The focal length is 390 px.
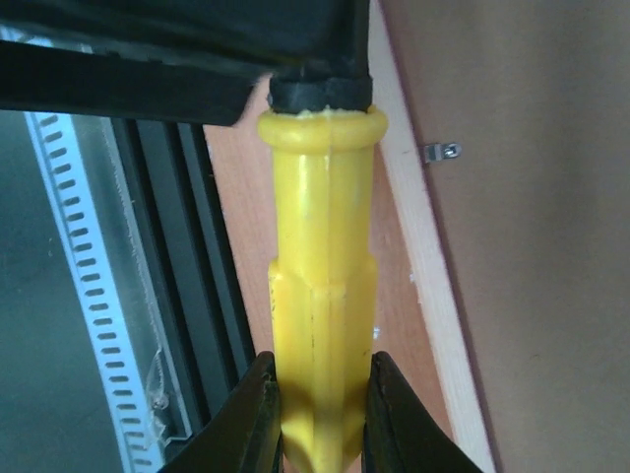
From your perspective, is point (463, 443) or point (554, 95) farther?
point (463, 443)

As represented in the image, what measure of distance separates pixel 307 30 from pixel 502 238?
0.17 meters

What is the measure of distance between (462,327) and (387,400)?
0.482 ft

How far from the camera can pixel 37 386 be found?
0.31 m

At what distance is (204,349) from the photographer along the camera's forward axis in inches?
9.94

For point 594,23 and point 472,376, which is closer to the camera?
point 594,23

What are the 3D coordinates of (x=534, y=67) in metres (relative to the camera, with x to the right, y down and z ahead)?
(0.098, -0.074, 0.169)

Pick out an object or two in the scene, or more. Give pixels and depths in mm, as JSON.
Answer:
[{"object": "handle", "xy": [320, 297], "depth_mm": 60}]

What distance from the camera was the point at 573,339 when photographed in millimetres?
182

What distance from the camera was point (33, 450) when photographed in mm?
326

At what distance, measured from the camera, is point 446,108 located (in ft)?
0.60

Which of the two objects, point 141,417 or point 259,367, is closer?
point 259,367

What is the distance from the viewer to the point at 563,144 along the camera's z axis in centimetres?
17.0

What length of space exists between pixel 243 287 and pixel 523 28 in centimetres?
19.6

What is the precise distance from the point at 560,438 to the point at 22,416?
39.8 cm

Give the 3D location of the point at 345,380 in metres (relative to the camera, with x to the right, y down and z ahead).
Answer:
(0.005, 0.026, 0.068)

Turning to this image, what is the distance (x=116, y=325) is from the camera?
0.27 m

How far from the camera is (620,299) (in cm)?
17.3
